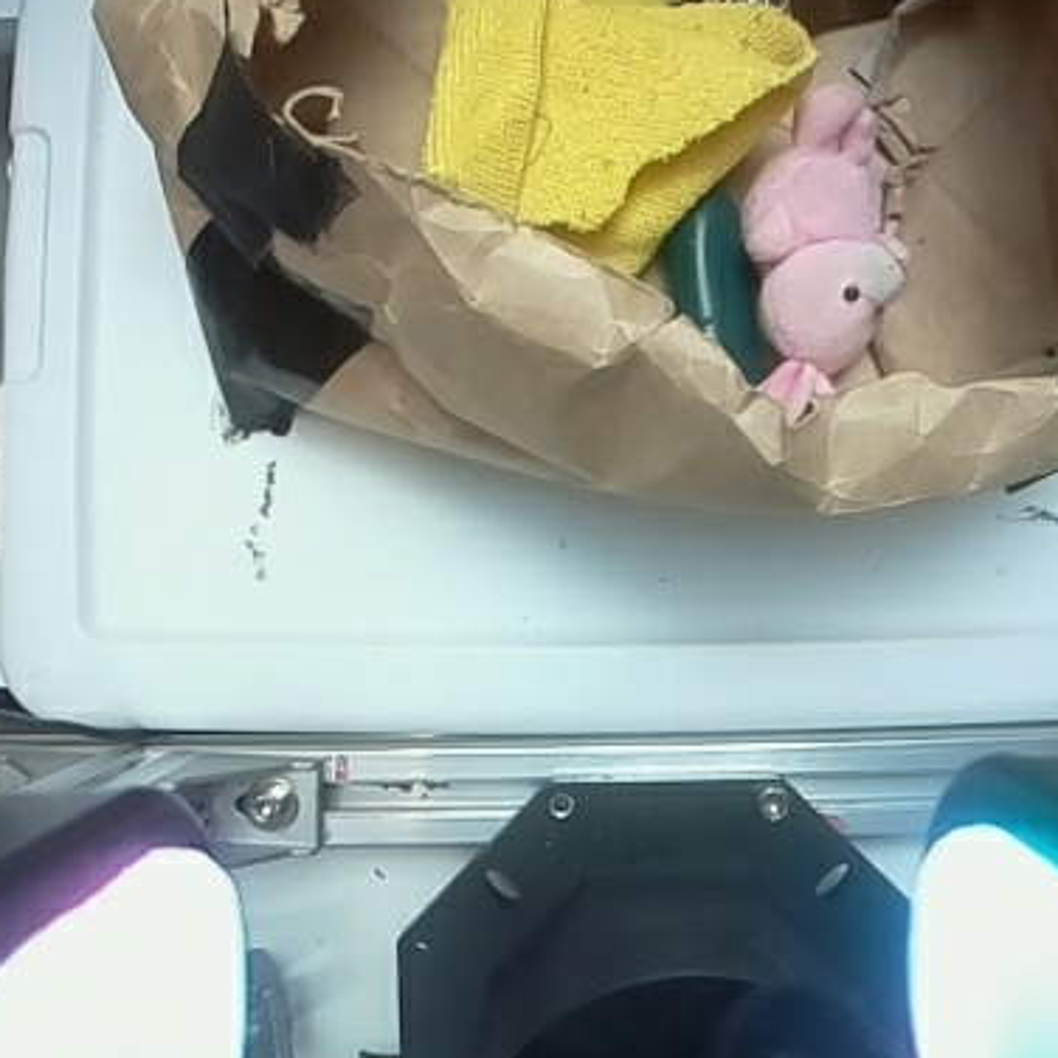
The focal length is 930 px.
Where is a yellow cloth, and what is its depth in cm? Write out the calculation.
Position in the image: (586, 122)
Edges: (435, 97), (749, 148)
Size in the image = √((749 - 435)² + (148 - 97)²) = 318 px
Actual size ≈ 8.6 cm
Distance from the camera = focal length · actual size / size in the image = 930 · 8.6 / 318 = 25.2 cm
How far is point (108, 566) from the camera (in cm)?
27.6
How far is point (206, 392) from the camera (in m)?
0.279
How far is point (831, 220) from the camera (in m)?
0.256
